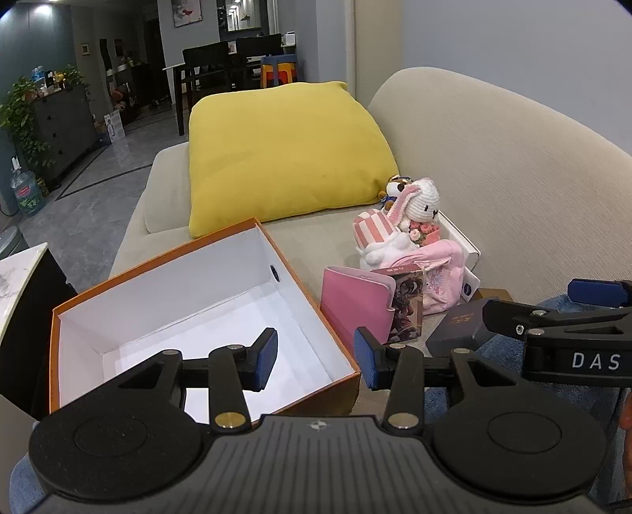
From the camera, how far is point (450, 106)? 473 mm
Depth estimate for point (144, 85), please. 3043 mm
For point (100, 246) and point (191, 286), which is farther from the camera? Point (100, 246)
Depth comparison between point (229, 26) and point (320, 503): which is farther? Point (229, 26)
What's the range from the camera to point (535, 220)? 329 mm
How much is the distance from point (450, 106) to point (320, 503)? 614 mm
